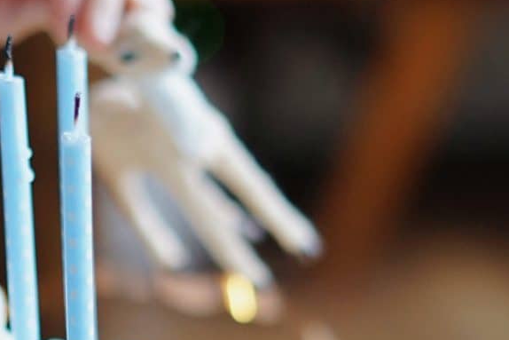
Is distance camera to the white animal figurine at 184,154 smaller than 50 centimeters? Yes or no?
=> No
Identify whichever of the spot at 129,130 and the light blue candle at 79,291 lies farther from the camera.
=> The spot at 129,130
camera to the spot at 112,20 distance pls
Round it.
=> About 58 centimeters
